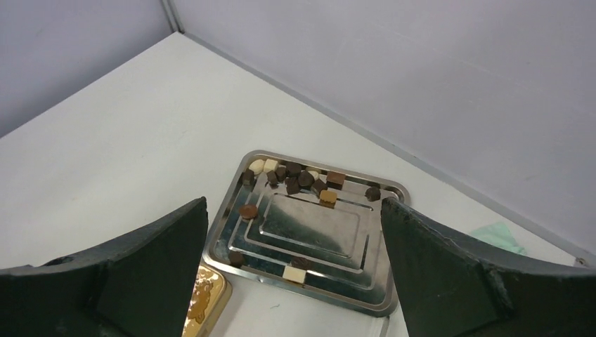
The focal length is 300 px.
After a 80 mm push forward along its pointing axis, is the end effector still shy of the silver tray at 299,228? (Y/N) Y
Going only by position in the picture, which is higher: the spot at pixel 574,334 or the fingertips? In the picture, the fingertips appear higher than the spot at pixel 574,334.
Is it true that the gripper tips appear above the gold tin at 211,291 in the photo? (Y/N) Y.
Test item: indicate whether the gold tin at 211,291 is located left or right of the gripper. Left, that's it.
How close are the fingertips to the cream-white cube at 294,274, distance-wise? My estimate: 0.396 m.
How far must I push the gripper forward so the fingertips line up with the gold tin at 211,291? 0.064 m.
